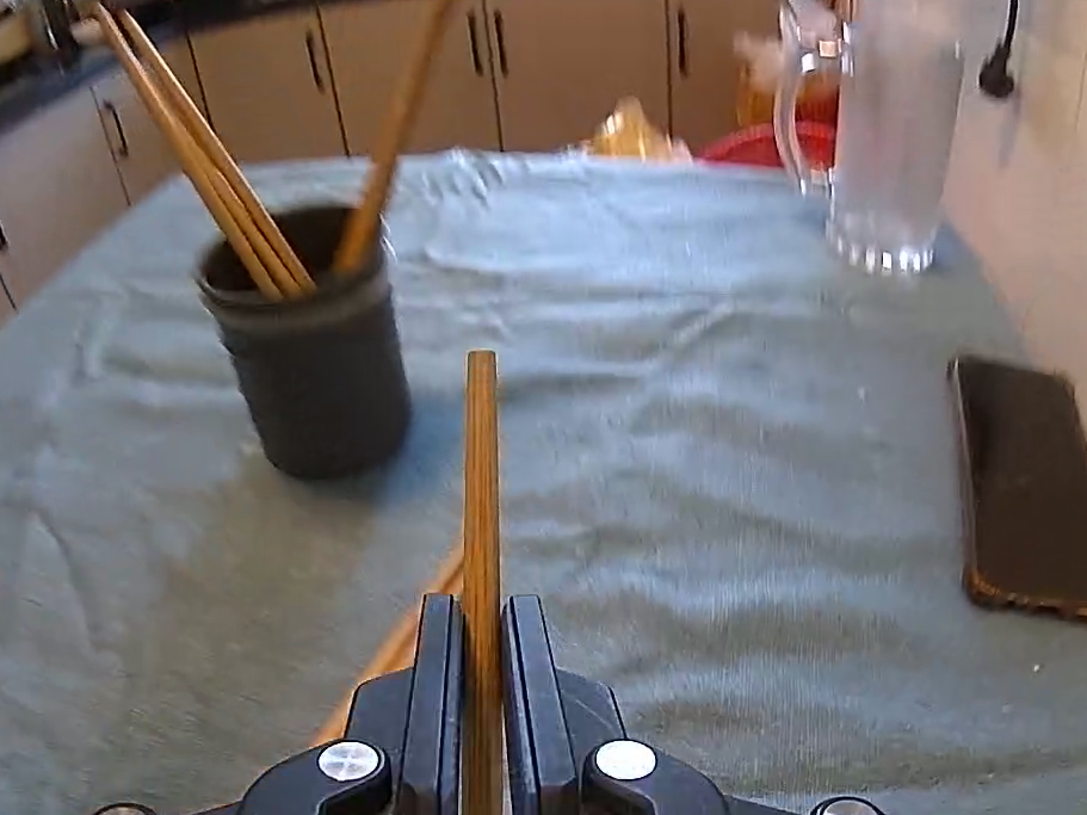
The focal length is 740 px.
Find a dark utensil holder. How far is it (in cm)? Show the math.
Position in the image: (317, 363)
Endpoints: (237, 375), (393, 312)
Span in pixels = sqrt((393 - 237)^2 + (375 - 312)^2) = 168 px
Real span: about 7.0 cm
Depth = focal length * real span / span in pixels = 740 * 7.0 / 168 = 30.8 cm
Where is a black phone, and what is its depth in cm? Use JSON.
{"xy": [1041, 551], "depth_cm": 23.6}
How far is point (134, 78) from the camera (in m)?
0.270
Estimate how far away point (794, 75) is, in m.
0.407
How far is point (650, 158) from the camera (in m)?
0.838
